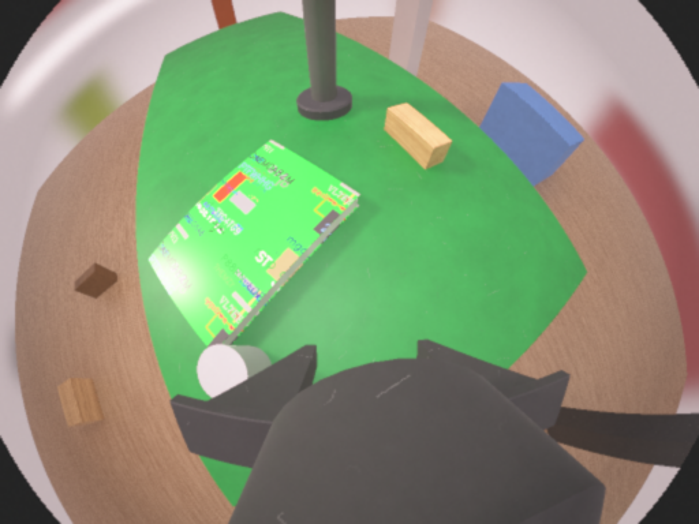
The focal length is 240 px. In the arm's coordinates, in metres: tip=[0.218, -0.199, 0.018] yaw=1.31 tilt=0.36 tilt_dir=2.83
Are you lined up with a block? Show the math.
Block: at (417, 135)
Where the gripper would land: (358, 350)
Offset right in the image ≈ 0.083 m
Offset up in the image ≈ 0.240 m
Image right, in the arm's axes = (cos(yaw), sin(yaw)) = (cos(1.31), sin(1.31)) = (0.258, 0.966)
Image up, in the arm's axes = (-sin(yaw), cos(yaw)) = (-0.966, 0.258)
Move = offset right × image right + offset up × image up = 0.083 × (0.258, 0.966) + 0.240 × (-0.966, 0.258) = (-0.210, 0.142) m
Target = tip + move = (0.218, -0.199) + (-0.210, 0.142) = (0.008, -0.057) m
Length of the move = √((-0.210)² + 0.142²) = 0.254 m
Lined up (within 0.02 m)? 0.254 ≥ 0.02, so no
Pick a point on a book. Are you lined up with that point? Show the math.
Book: at (249, 240)
Where the gripper would land: (358, 350)
Offset right in the image ≈ -0.107 m
Offset up in the image ≈ 0.106 m
Image right, in the arm's axes = (cos(yaw), sin(yaw)) = (cos(1.31), sin(1.31)) = (0.258, 0.966)
Image up, in the arm's axes = (-sin(yaw), cos(yaw)) = (-0.966, 0.258)
Move = offset right × image right + offset up × image up = -0.107 × (0.258, 0.966) + 0.106 × (-0.966, 0.258) = (-0.130, -0.076) m
Target = tip + move = (0.218, -0.199) + (-0.130, -0.076) = (0.088, -0.275) m
Length of the move = √((-0.130)² + (-0.076)²) = 0.151 m
Lined up (within 0.02 m)? 0.151 ≥ 0.02, so no
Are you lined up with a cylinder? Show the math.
Cylinder: at (230, 366)
Where the gripper would land: (358, 350)
Offset right in the image ≈ -0.098 m
Offset up in the image ≈ -0.014 m
Image right, in the arm's axes = (cos(yaw), sin(yaw)) = (cos(1.31), sin(1.31)) = (0.258, 0.966)
Image up, in the arm's axes = (-sin(yaw), cos(yaw)) = (-0.966, 0.258)
Move = offset right × image right + offset up × image up = -0.098 × (0.258, 0.966) + (-0.014) × (-0.966, 0.258) = (-0.012, -0.098) m
Target = tip + move = (0.218, -0.199) + (-0.012, -0.098) = (0.206, -0.297) m
Length of the move = √((-0.012)² + (-0.098)²) = 0.099 m
Lined up (within 0.02 m)? 0.099 ≥ 0.02, so no
